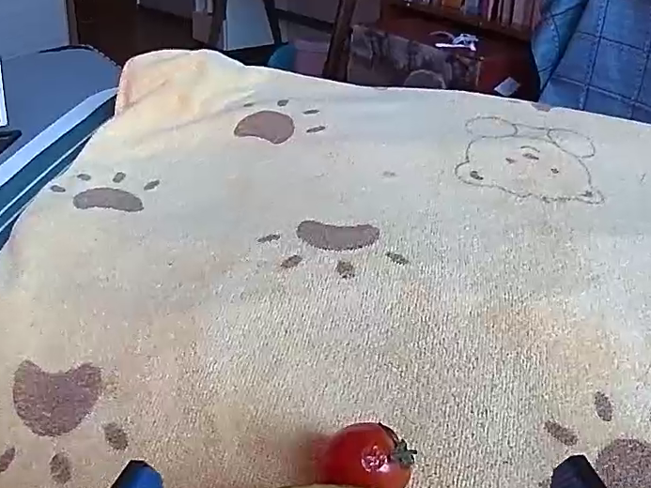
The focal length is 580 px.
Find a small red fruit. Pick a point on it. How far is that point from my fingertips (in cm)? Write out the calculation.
Where the fingertips would meet: at (355, 460), depth ≈ 13.1 cm
Small red fruit: at (364, 454), depth ≈ 17.7 cm
Ahead = object depth − fingertip depth = 17.7 − 13.1 = 4.6 cm
Right of the fingertips ≈ 0.3 cm
Down from the fingertips ≈ 1.1 cm
Straight-line distance = √(ahead² + right² + down²) = √(4.6² + 0.3² + 1.1²) = 4.7 cm
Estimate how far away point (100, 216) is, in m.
0.301
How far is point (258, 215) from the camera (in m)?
0.313
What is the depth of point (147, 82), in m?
0.411
